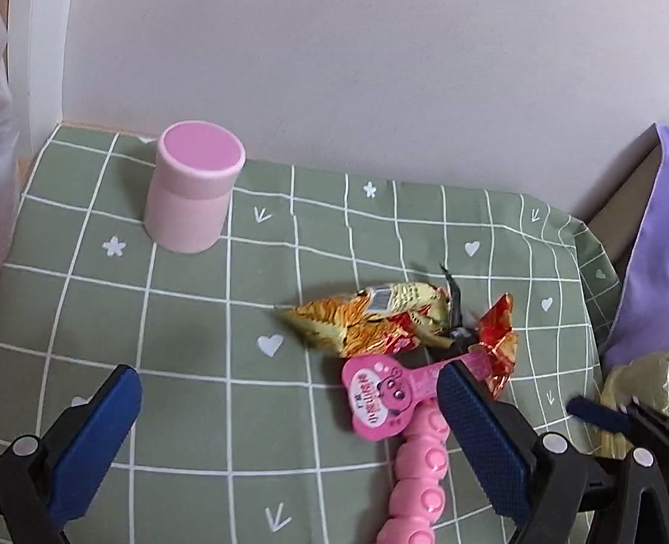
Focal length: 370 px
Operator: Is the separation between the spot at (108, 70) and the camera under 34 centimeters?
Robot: Yes.
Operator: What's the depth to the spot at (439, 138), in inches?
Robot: About 12.1 inches.
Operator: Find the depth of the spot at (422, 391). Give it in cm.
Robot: About 21.0 centimeters.
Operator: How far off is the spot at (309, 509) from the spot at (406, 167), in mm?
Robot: About 286 millimeters.
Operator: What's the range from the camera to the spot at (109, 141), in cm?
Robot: About 22.4 centimeters.
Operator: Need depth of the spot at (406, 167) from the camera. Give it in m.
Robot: About 0.331 meters.
